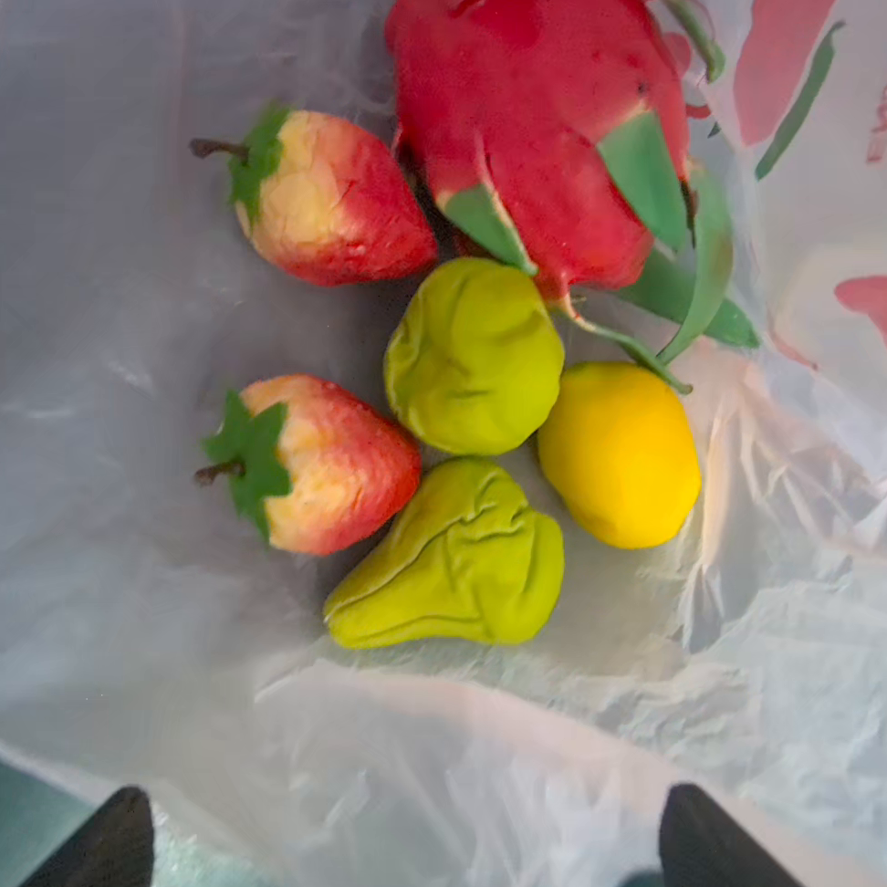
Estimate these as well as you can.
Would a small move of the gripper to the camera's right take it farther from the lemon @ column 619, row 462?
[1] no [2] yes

[1] no

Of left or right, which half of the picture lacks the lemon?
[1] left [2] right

[1] left

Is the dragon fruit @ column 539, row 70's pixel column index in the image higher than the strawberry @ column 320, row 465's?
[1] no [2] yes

[2] yes

